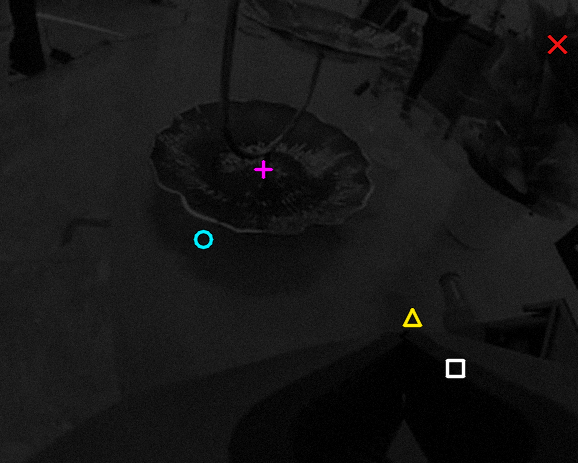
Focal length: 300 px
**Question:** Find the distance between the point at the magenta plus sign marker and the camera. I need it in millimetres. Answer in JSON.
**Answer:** {"result_mm": 364}

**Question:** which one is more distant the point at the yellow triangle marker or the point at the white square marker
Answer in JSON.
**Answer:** {"result": "point at the yellow triangle marker"}

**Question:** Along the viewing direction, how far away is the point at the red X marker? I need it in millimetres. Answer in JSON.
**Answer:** {"result_mm": 162}

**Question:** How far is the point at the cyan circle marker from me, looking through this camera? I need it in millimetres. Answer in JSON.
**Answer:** {"result_mm": 296}

